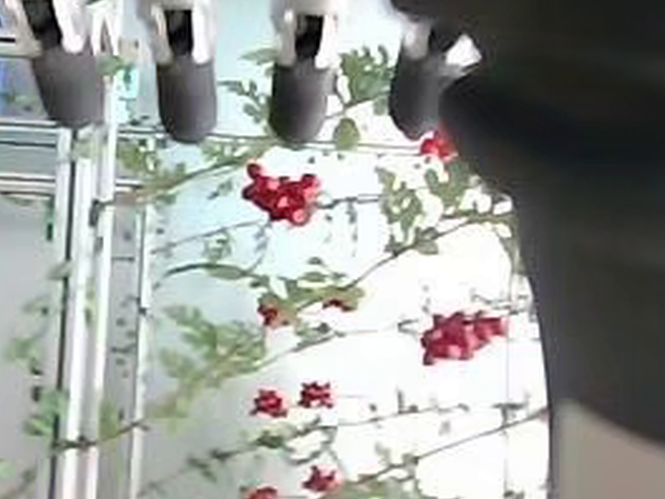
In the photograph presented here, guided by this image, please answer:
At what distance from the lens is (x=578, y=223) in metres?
0.074

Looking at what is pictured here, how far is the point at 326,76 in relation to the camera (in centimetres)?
18.4

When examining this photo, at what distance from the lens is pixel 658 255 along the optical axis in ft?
0.232

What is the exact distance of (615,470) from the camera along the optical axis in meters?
0.086

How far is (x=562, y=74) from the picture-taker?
70mm

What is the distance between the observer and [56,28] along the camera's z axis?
163 mm

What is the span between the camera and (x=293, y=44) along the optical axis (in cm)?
17.4

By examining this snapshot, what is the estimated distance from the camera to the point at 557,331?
0.084 m
